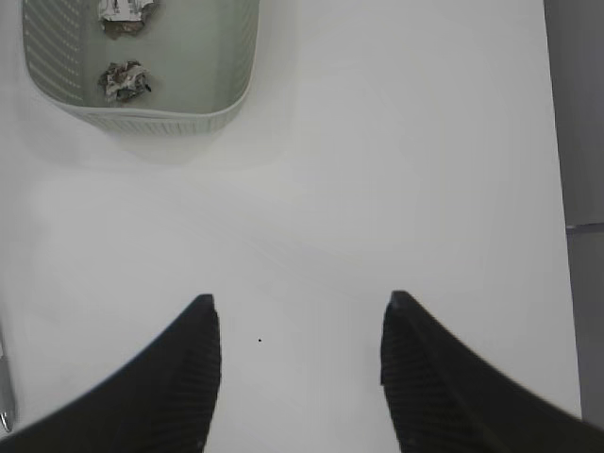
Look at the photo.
Operator: Does the basket at [195, 44] lie to the right of the gripper in the frame?
Robot: No
Operator: What lateral direction in this image must the pen at [7, 396] travel to become aligned with the gripper?
Robot: right
Operator: in the photo, does the pen at [7, 396] have to go down or up to get to the basket at [195, 44]?
Robot: up
